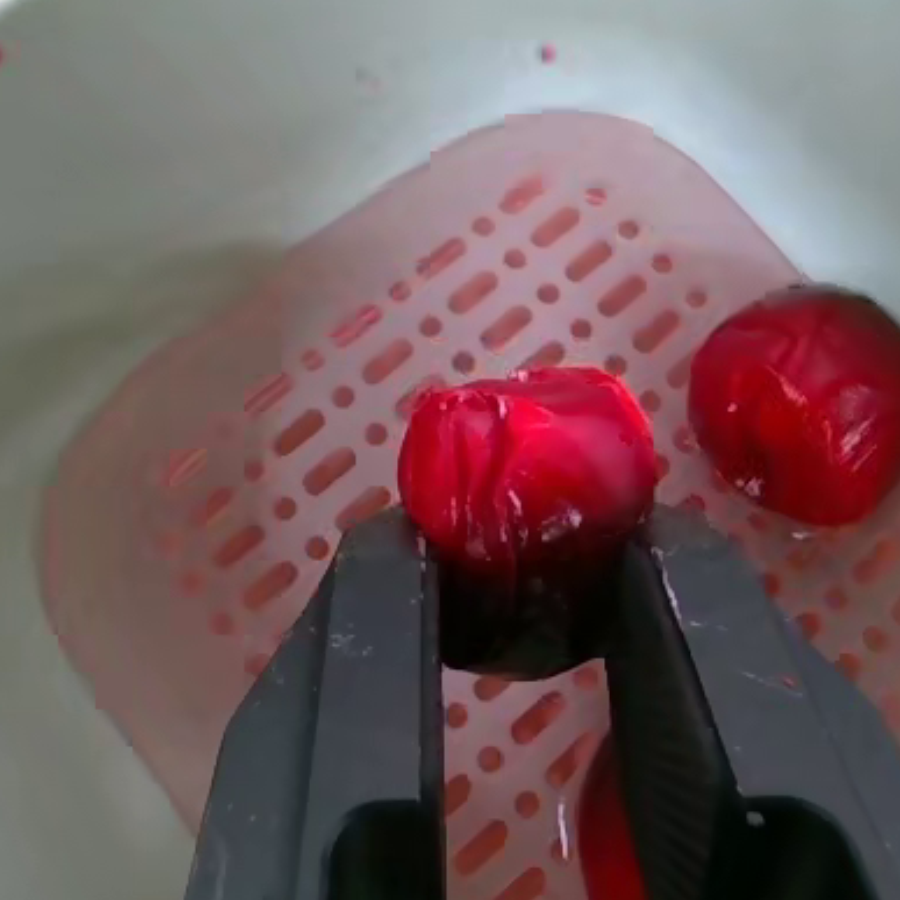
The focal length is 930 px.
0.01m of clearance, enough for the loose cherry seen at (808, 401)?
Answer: No
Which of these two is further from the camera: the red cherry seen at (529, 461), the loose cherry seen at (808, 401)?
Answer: The loose cherry
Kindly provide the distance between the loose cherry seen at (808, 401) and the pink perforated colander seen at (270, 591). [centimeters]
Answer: 7.7cm
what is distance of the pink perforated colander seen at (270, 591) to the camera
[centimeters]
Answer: 13.0cm
